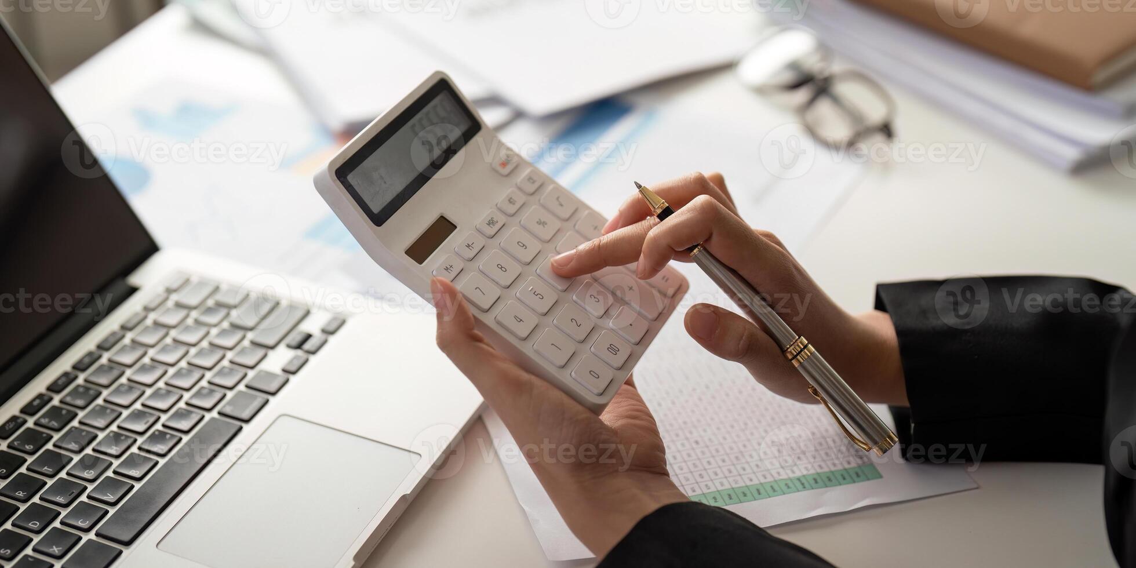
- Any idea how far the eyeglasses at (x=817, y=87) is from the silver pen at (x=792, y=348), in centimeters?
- ~32.3 cm
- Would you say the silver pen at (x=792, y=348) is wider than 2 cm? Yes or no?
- no
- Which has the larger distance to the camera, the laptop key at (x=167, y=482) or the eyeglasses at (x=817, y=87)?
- The eyeglasses, I'd say.
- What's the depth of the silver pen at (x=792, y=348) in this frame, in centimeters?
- Close to 41.7 cm.
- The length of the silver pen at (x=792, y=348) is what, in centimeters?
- It measures roughly 15.1 cm.
